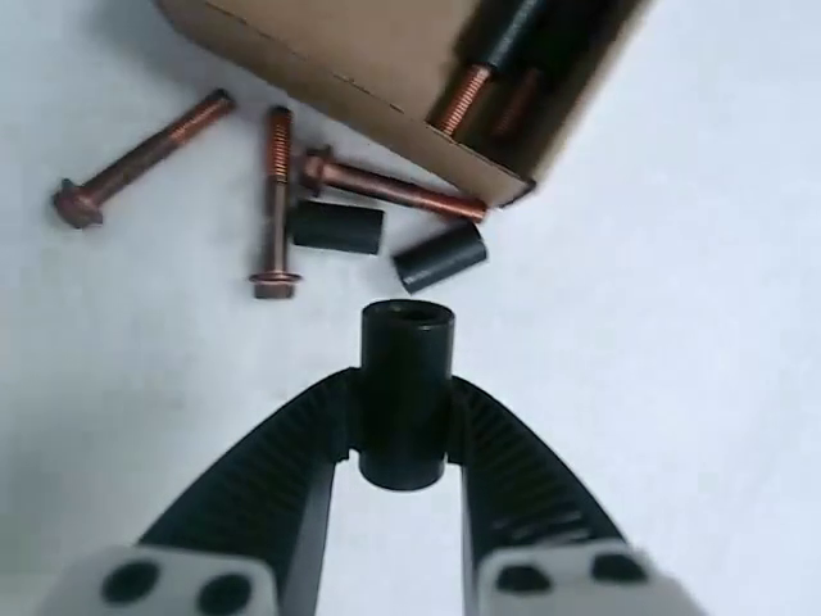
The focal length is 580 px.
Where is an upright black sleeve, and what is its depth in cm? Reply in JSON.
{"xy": [404, 371], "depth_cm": 12.1}
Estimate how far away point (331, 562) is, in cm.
23.6
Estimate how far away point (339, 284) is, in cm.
23.3
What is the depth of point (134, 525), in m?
0.23
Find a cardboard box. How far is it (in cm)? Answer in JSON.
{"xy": [371, 58], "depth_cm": 22.9}
